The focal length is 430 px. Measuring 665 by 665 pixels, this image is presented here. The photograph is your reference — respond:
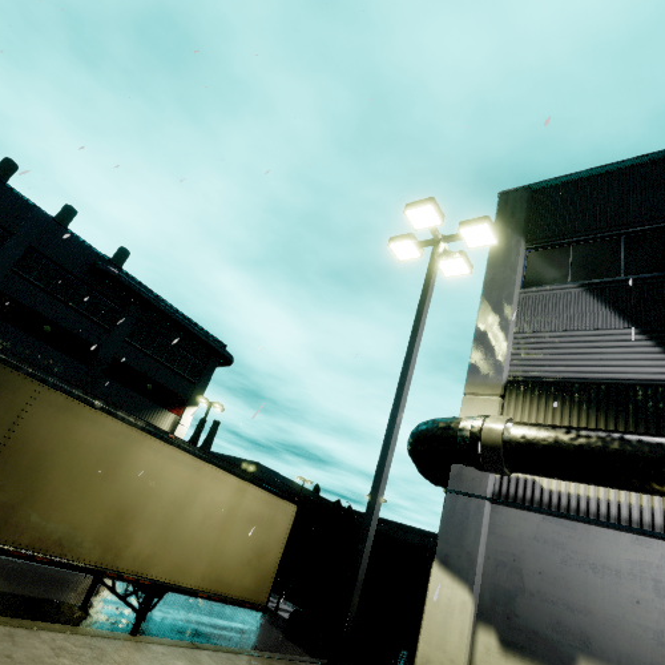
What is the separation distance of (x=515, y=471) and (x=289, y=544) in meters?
12.6

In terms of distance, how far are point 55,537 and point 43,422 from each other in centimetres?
207

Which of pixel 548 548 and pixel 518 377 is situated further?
pixel 518 377

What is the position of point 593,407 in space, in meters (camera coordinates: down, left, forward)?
(1.65, -5.71, 9.91)

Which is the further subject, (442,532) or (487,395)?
(487,395)

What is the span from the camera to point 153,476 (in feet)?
28.8

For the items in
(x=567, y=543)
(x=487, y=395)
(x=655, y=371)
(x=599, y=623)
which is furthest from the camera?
(x=487, y=395)

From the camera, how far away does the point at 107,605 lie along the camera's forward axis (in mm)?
10735

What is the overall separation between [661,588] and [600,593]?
93cm

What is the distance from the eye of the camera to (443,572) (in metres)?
9.53

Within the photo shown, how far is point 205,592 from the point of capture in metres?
9.64

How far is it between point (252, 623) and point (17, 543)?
11.5m

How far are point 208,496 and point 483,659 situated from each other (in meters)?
6.39

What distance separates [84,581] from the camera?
39.3ft

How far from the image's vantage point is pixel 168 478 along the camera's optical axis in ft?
29.6

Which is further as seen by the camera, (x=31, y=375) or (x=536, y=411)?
(x=536, y=411)

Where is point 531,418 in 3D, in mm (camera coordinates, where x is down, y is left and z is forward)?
(2016, -4645, 10505)

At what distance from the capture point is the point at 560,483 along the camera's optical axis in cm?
946

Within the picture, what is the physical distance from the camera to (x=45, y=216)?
25310 millimetres

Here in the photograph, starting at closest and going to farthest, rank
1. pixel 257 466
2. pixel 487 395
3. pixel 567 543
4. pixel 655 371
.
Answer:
pixel 567 543 < pixel 655 371 < pixel 487 395 < pixel 257 466

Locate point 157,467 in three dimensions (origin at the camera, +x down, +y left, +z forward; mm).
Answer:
(2865, 3738, 8849)

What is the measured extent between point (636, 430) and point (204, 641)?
11.5 m

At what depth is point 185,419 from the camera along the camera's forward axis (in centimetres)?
3257
